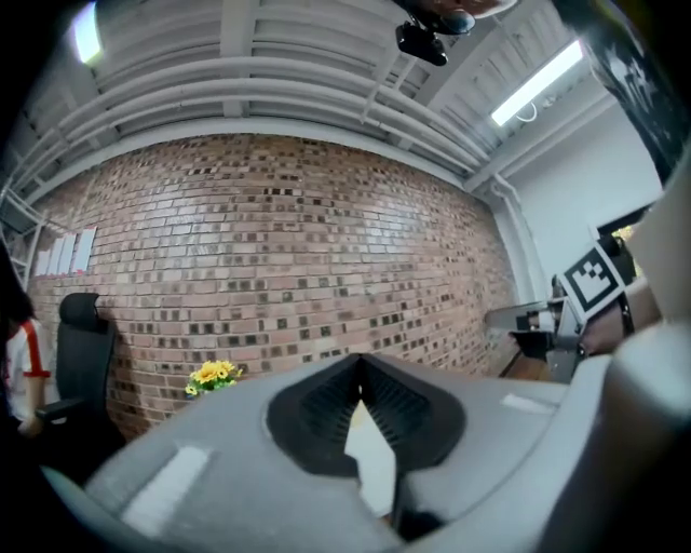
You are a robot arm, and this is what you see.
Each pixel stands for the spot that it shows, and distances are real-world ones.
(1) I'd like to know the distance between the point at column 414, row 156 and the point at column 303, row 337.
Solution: Straight line: 77.5 in.
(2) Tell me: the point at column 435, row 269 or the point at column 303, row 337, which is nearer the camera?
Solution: The point at column 303, row 337, by the look of it.
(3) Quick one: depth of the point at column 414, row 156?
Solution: Roughly 58.7 in from the viewpoint.
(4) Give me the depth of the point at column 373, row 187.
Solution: The camera is 42.7 in from the point at column 373, row 187.
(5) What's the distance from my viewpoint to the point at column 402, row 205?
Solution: That's 45.1 in.
